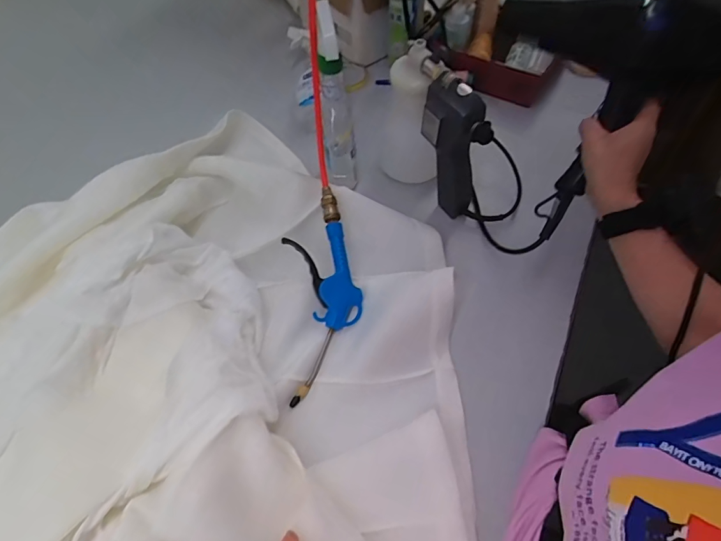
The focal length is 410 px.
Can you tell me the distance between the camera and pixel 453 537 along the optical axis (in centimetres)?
39.9

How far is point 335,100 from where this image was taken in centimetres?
54.7

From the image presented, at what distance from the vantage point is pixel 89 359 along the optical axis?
442 millimetres

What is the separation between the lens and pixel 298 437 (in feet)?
1.486

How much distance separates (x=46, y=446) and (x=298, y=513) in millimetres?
263

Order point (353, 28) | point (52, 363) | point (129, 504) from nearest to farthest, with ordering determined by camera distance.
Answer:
point (129, 504)
point (52, 363)
point (353, 28)

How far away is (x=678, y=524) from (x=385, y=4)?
808 millimetres

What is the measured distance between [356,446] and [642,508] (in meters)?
0.284

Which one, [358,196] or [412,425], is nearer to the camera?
[412,425]

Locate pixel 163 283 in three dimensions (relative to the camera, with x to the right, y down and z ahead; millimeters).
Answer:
(-249, 17, 514)

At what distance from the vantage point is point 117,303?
45.9 centimetres

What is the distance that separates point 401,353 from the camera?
513 millimetres

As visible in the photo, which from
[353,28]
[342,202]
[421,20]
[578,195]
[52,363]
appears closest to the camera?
[52,363]

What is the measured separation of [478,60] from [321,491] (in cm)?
73.9

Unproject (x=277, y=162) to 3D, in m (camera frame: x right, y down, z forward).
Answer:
(-0.144, -0.189, 0.711)

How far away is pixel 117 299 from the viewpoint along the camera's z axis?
1.513 feet

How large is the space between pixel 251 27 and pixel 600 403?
999 mm

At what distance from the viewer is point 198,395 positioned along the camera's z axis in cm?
44.2

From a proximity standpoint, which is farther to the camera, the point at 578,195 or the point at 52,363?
the point at 578,195

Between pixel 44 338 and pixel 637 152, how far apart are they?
0.668 metres

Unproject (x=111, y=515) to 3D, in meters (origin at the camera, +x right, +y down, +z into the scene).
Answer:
(-0.243, 0.239, 0.398)

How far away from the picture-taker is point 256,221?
2.029 feet
